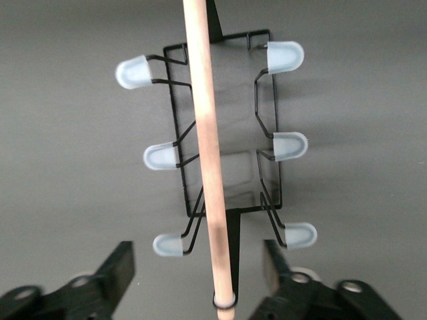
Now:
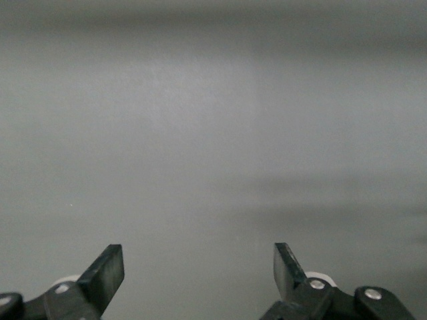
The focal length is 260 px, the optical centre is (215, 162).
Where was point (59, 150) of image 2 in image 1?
[116, 210]
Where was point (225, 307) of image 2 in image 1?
out of view
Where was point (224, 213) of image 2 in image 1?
hidden
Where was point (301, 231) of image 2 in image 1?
out of view
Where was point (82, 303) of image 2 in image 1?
on the gripper
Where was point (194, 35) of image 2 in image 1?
[336, 13]
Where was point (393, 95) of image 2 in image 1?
out of view
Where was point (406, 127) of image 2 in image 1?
out of view
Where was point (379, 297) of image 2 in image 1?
on the gripper
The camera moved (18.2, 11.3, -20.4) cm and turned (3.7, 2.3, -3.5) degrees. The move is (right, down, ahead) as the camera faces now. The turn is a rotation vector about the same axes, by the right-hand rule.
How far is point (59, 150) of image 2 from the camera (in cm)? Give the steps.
In image 1: (116, 210)
Lens distortion: small
Corrected for the turn = (116, 210) rotated by (-3.7, -2.3, 3.5) degrees = (99, 222)
Disparity in y = 222 - 150 = 72 px
Pixels from centre = 222 - 162 = 60 px
Depth = (focal length * move down - pixels from centre * move ahead) / disparity = (260 * 11.3 - 60 * (-20.4)) / 72 = (2938 - (-1224)) / 72 = 4162 / 72 = 57.8 cm
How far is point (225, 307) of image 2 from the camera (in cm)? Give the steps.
In image 1: out of view, so can't triangulate
Depth by eye: about 59.9 cm
